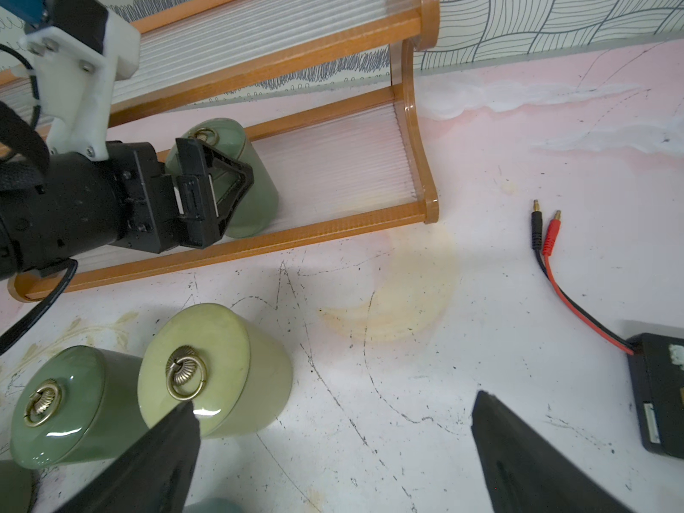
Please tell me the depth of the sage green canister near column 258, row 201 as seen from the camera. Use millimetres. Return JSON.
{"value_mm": 285}
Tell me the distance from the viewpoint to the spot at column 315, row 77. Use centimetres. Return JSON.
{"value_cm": 44.3}
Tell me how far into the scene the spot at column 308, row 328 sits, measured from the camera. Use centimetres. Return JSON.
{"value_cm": 27.0}
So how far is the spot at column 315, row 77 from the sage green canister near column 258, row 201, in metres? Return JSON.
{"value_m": 0.267}
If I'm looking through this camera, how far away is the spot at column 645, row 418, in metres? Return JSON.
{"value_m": 0.190}
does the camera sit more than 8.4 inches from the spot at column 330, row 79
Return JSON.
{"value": true}
